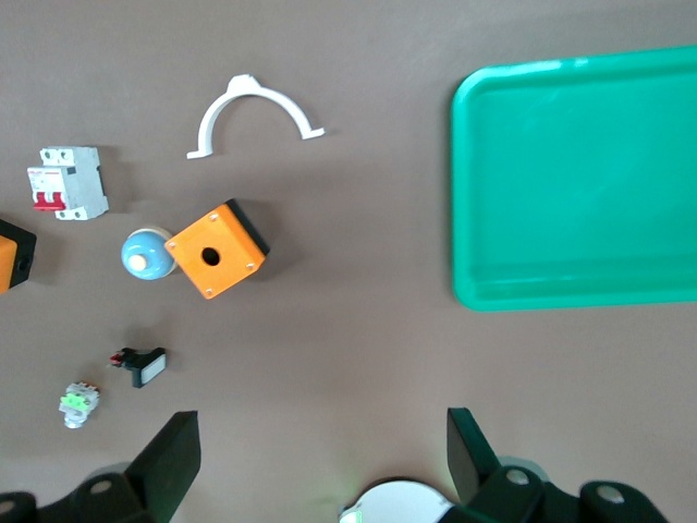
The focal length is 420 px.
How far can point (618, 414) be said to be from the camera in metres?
0.57

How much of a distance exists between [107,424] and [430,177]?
1.945 ft

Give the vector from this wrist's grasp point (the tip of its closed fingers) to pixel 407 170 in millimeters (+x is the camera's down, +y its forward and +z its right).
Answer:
(-163, 306, 74)

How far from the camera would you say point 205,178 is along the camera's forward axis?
1.596 feet

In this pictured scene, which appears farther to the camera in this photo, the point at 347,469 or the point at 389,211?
the point at 347,469

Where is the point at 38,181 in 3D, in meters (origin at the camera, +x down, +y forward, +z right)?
(-0.084, 0.431, -0.323)

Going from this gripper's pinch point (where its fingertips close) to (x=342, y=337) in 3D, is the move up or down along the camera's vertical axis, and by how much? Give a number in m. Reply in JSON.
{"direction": "down", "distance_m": 0.037}

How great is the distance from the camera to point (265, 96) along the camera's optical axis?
438mm

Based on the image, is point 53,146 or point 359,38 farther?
point 53,146

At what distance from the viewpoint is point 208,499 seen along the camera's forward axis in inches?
26.70

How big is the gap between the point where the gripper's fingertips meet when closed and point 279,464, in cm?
54.7

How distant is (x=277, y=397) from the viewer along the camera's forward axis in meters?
0.59

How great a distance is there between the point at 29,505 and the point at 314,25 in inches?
17.42

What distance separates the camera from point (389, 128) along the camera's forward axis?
456mm

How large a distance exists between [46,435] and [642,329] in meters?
0.87

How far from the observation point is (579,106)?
435 millimetres

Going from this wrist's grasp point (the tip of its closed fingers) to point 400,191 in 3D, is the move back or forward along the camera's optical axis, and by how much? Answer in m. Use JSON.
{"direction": "forward", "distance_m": 0.316}

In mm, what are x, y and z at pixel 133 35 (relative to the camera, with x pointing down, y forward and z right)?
(-239, 437, -228)

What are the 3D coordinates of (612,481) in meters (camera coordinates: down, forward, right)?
(0.320, 0.613, 0.384)

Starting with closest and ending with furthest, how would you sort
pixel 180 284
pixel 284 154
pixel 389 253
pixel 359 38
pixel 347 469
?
pixel 359 38, pixel 284 154, pixel 389 253, pixel 180 284, pixel 347 469

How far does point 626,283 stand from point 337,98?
39.5 cm

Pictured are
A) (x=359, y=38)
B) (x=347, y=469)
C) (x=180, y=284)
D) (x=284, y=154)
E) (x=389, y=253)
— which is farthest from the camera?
(x=347, y=469)

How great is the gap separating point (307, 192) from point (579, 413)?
472 millimetres

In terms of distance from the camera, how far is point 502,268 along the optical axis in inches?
19.87

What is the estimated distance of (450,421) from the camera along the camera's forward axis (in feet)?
0.47

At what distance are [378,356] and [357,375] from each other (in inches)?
1.62

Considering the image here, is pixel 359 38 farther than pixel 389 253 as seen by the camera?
No
